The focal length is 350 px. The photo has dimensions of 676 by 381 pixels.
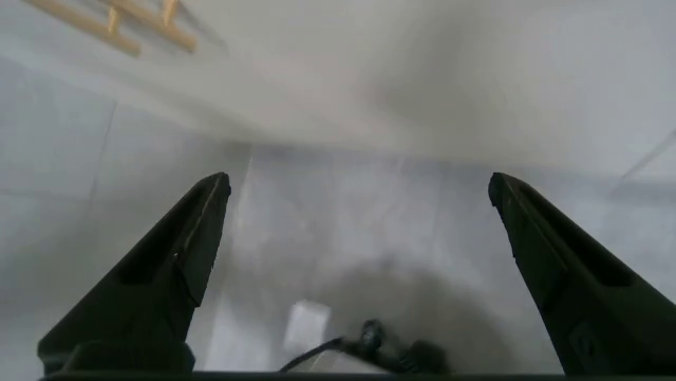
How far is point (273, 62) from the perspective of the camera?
330 mm

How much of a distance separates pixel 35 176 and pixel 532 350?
3.039 ft

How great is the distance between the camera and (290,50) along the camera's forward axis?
29.9 centimetres

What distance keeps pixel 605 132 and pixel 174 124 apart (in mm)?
766

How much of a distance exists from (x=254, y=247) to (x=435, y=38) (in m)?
0.860

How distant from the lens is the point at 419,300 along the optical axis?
0.728m

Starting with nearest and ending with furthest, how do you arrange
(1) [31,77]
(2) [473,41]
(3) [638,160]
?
(2) [473,41], (3) [638,160], (1) [31,77]

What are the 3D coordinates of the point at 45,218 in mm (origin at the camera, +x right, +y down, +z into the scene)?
(-527, 55, 628)

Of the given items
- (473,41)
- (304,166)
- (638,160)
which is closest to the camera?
(473,41)

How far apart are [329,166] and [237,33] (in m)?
0.615

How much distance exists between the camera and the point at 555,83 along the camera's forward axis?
0.265 metres

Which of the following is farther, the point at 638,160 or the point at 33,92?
the point at 33,92

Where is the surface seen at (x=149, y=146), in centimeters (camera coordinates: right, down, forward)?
(-40.1, -8.9, 74.4)

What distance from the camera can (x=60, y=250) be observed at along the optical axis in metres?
0.656

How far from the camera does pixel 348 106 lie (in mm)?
409

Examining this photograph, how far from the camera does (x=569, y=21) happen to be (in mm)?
197

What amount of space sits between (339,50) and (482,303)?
579 mm

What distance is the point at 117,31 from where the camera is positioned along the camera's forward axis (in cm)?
31.9

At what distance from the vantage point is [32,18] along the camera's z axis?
34.8cm

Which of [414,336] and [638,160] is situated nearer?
[638,160]

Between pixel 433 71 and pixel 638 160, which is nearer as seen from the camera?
pixel 433 71

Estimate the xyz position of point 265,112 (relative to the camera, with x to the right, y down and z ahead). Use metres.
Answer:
(-0.104, -0.110, 0.508)

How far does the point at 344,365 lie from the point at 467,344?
28.1 centimetres
